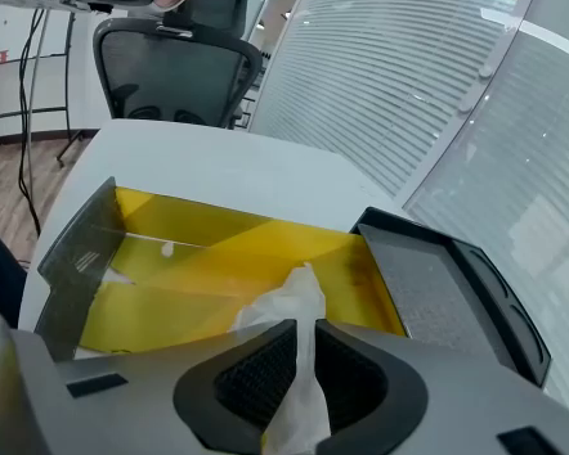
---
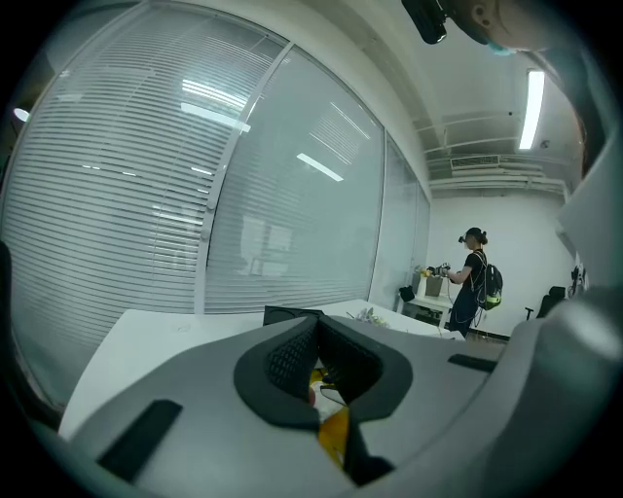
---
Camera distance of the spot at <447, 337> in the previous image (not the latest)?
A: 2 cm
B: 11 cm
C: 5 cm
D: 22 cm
B
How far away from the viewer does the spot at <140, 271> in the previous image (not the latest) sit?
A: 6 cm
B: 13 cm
B
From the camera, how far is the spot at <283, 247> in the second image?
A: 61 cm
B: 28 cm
A
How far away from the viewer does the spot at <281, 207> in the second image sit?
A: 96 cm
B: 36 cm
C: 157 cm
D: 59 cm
D
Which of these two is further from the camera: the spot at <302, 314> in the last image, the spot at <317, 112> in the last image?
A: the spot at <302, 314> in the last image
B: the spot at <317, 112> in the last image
B
